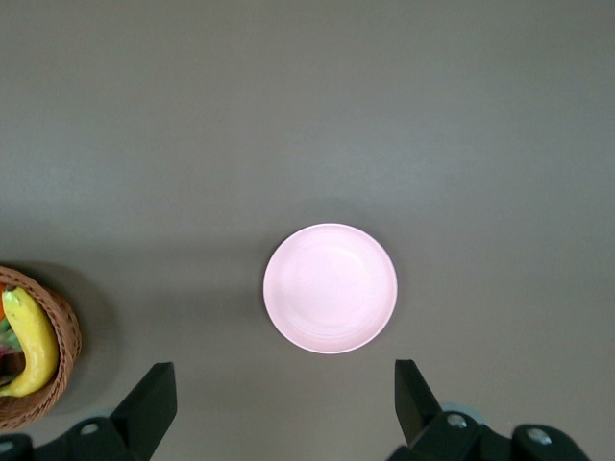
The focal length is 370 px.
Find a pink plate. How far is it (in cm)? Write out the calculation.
Position in the image: (330, 287)
Endpoints: (263, 288), (396, 288)
Size in pixels = 396 - 263 = 133 px
True size ≈ 19.7 cm
Distance from the camera = focal length * true size / size in pixels = 370 * 19.7 / 133 = 54.8 cm
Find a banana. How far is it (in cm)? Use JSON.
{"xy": [29, 321], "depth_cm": 50.6}
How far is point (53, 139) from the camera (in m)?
0.563
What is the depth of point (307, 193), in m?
0.562
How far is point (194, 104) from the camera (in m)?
0.554
